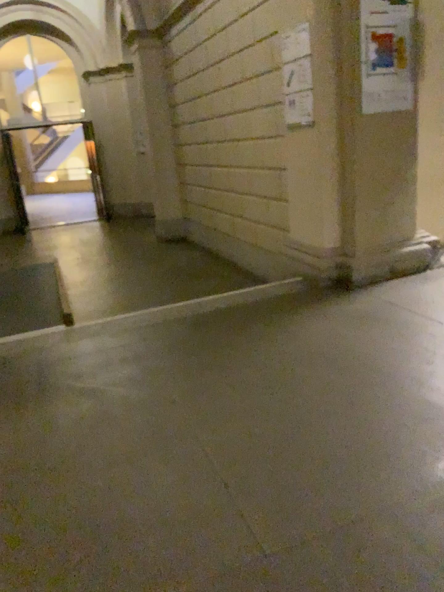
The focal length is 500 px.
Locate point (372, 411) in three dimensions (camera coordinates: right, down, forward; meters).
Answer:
(0.63, 0.51, 2.06)

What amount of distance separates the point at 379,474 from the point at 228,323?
1.62m

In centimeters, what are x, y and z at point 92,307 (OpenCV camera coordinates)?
(-109, 15, 420)

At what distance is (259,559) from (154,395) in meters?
1.09

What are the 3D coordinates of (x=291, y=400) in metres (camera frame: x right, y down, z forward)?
(0.31, 0.49, 2.21)

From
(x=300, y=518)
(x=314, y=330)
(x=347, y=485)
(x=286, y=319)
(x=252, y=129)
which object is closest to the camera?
(x=300, y=518)

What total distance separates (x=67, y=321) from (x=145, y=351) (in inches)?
46.1

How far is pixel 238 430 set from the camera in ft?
6.66

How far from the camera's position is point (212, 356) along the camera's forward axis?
9.00 feet

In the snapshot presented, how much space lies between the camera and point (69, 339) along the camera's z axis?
3.15 meters

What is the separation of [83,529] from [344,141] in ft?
9.82

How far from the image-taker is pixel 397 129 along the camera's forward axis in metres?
3.56

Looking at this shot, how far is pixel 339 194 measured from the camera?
12.0 ft

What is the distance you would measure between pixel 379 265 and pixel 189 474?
247 cm

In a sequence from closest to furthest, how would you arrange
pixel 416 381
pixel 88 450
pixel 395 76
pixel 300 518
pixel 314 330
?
pixel 300 518 < pixel 88 450 < pixel 416 381 < pixel 314 330 < pixel 395 76

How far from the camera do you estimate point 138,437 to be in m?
2.05

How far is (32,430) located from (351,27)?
316cm

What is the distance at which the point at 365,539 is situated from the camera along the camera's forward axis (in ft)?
4.72

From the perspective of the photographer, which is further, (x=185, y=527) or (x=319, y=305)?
(x=319, y=305)

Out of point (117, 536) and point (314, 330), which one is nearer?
point (117, 536)

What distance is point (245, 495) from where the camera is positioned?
65.4 inches

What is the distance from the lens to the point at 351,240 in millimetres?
3691

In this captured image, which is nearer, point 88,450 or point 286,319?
point 88,450
